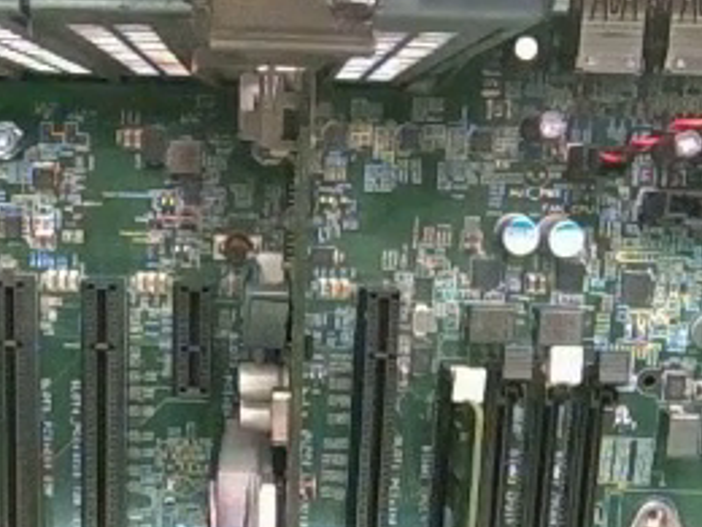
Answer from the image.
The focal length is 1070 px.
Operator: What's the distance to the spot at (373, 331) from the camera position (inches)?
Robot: 9.2 in
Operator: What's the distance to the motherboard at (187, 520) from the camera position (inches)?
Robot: 9.6 in
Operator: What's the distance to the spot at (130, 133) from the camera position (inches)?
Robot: 9.2 in
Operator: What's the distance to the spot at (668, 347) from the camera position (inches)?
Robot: 9.8 in
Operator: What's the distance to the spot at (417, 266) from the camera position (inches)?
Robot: 9.5 in
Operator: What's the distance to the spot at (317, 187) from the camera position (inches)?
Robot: 9.4 in
